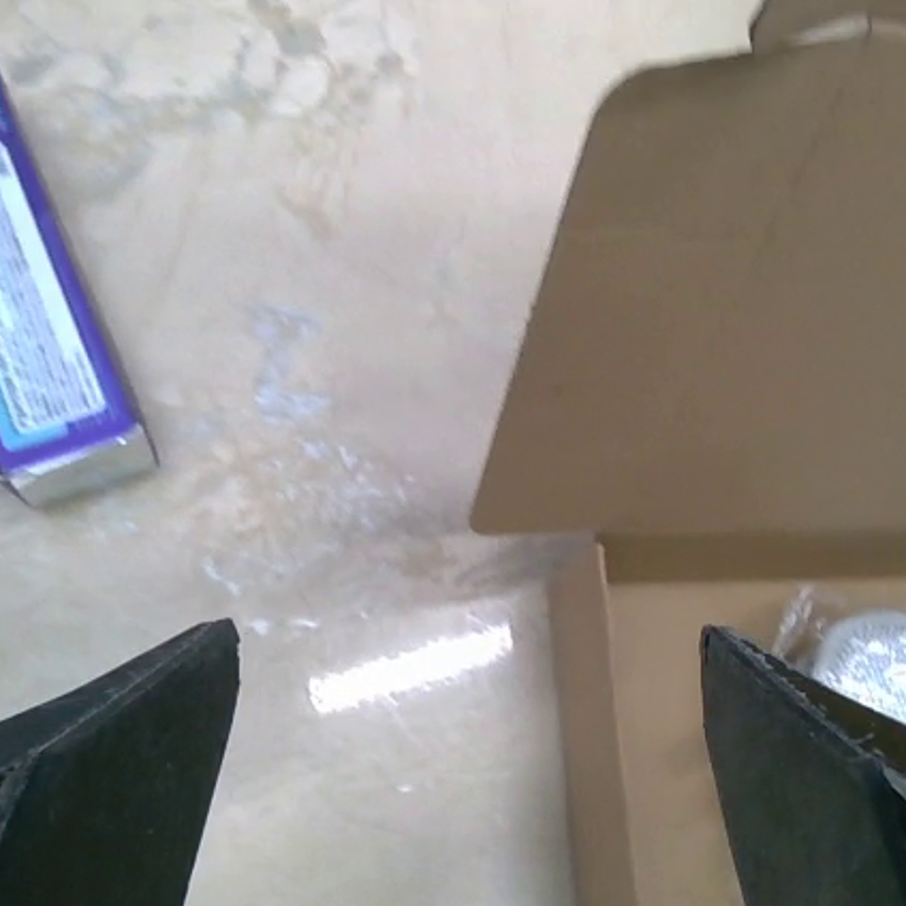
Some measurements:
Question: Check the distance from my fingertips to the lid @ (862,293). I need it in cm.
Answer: about 15.3 centimetres

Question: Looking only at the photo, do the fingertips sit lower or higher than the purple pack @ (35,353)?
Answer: lower

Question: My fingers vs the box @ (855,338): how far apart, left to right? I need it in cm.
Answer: right: 10.8 centimetres

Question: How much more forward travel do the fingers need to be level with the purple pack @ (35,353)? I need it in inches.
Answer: about 6.2 inches

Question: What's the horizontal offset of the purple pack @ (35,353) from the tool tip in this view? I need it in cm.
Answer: left: 16.1 centimetres

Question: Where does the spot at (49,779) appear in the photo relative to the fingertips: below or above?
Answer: below

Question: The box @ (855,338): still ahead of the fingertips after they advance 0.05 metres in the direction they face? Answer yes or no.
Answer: yes

